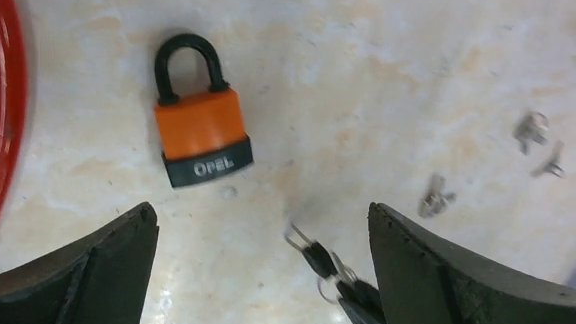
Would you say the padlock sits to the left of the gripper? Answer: yep
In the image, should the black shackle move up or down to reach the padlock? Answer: down
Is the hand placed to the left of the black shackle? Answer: nope
